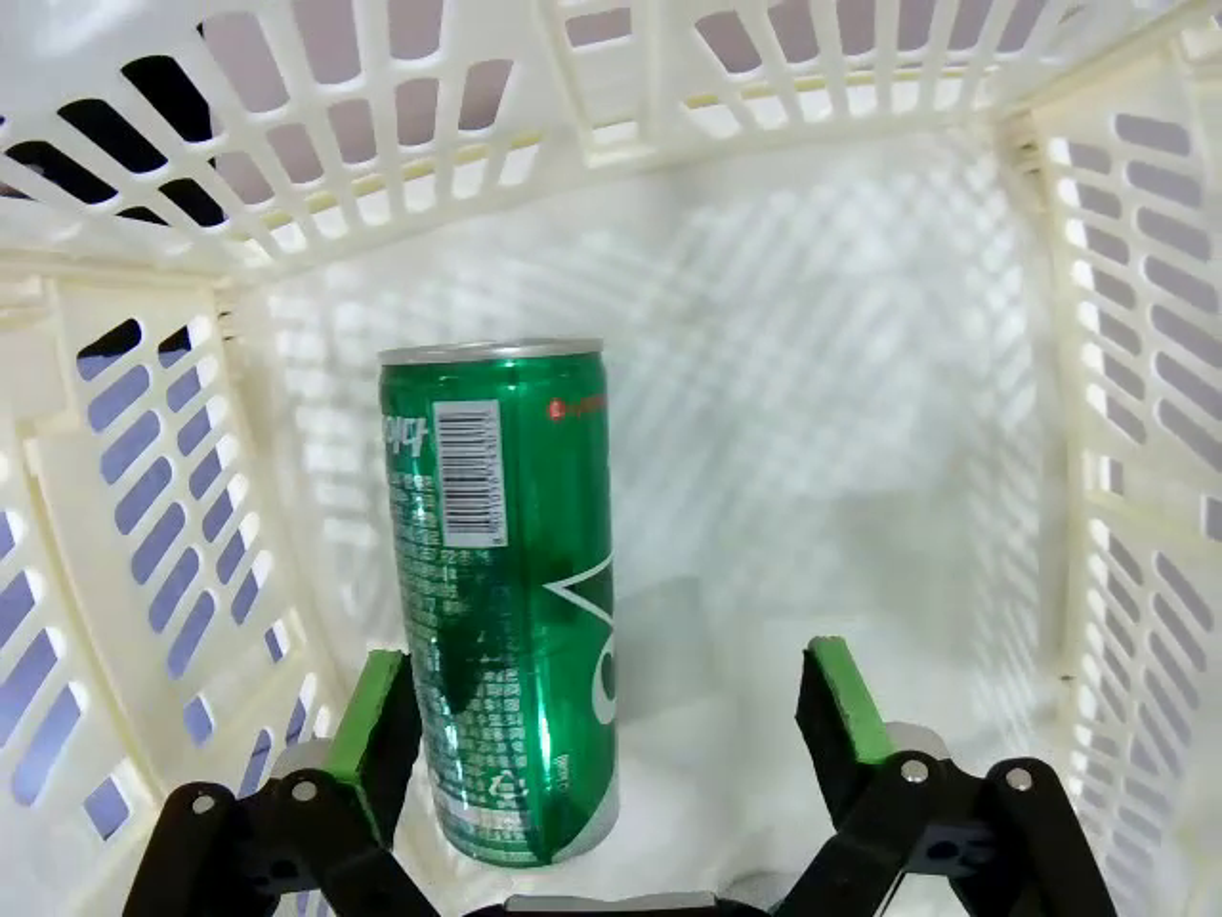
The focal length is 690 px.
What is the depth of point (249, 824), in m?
0.086
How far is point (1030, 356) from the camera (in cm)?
17.2
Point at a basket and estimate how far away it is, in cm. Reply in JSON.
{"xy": [884, 249], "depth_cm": 16.8}
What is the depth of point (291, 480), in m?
0.188
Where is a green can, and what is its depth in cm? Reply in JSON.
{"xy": [493, 428], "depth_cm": 12.6}
